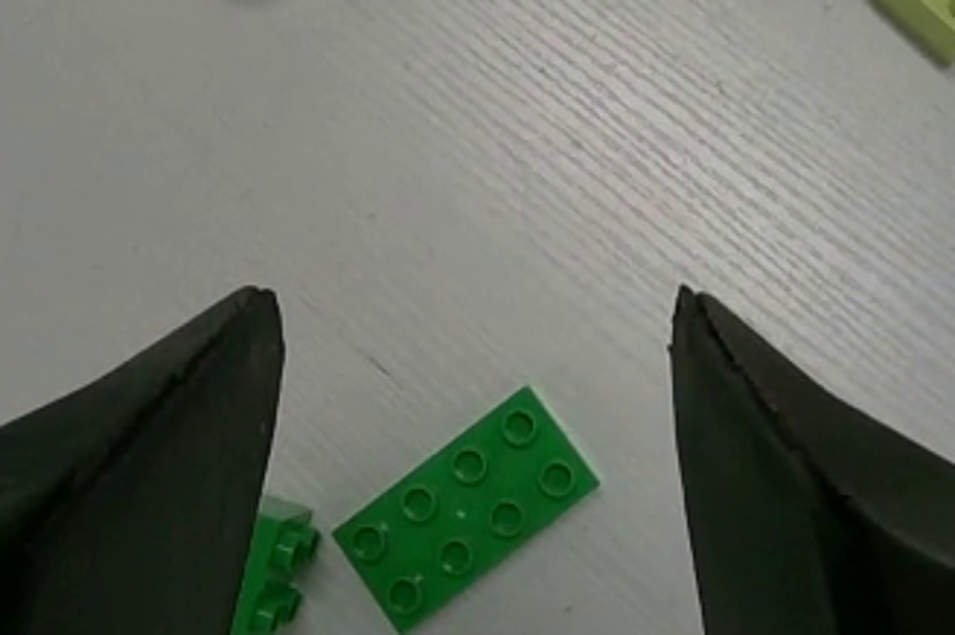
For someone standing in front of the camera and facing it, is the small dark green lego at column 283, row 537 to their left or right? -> right
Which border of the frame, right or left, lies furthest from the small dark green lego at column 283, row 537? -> right
